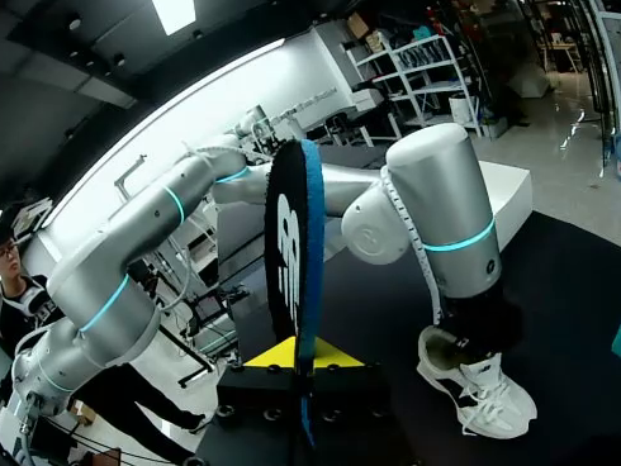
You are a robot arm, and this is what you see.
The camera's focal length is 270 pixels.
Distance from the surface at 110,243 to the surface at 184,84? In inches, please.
Close to 189.2 inches.

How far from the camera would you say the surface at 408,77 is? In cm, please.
The surface at 408,77 sits about 358.0 centimetres away.

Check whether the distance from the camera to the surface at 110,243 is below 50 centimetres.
Yes.

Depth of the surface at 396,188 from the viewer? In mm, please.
I'd estimate 260 millimetres.

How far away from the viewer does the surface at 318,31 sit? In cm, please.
Looks like 402.5 centimetres.

